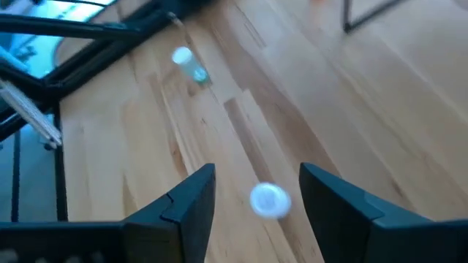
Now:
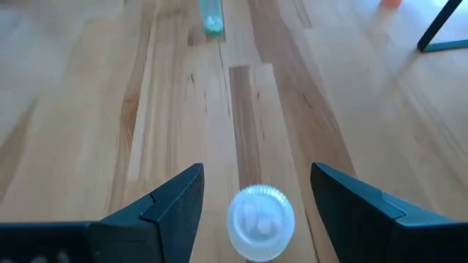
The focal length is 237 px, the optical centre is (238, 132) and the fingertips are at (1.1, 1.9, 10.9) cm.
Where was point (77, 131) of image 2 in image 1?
[156, 183]
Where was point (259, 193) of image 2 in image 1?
[263, 190]
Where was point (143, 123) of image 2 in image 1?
[191, 167]
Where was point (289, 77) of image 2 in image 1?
[263, 95]
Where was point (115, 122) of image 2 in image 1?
[174, 170]
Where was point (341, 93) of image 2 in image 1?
[301, 92]
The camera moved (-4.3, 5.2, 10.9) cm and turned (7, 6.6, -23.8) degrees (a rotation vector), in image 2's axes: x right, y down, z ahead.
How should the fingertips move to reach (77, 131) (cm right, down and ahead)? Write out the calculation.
Same point in image 1: (156, 183)
Lens distortion: small
Without the rotation = (156, 183) rotated by (-7, -6.6, 23.8) degrees = (101, 170)
Shift in y = 170 - 131 = 39 px
Pixels from centre = 170 - 132 = 38 px
Depth = (focal length · move down - pixels from centre · move ahead) / shift = (237 · 5.2 - 38 · 10.9) / 39 = (1232.4 - 414.2) / 39 = 818.2 / 39 = 21.0 cm
Right of the camera ≈ -14.5 cm
Down from the camera ≈ 0.0 cm
Offset = (right, down, depth) - fingertips = (-14.5, 0.0, 21.0) - (1.1, 1.9, 10.9) = (-15.6, -1.9, 10.1) cm
If I closed now, would that point be between the fingertips? no
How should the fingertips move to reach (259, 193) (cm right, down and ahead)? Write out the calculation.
Same point in image 1: (263, 190)
Lens distortion: small
Without the rotation = (263, 190) rotated by (-7, -6.6, 23.8) degrees = (204, 221)
Shift in x = 204 - 259 = -55 px
Pixels from centre = 204 - 238 = -34 px
Depth = (focal length · move right - pixels from centre · move ahead) / shift = (237 · (-4.3) - (-34) · 10.9) / (-55) = (-1019.1 - (-370.6)) / (-55) = -648.5 / (-55) = 11.8 cm
Right of the camera = (x - centre x) · depth / focal length = (259 - 238) · 11.8 / 237 = 1.0 cm
Down from the camera = (y - centre y) · depth / focal length = (193 - 132) · 11.8 / 237 = 3.0 cm
Offset = (right, down, depth) - fingertips = (1.0, 3.0, 11.8) - (1.1, 1.9, 10.9) = (-0.1, 1.1, 0.9) cm
If I closed now, would that point be between the fingertips? maybe
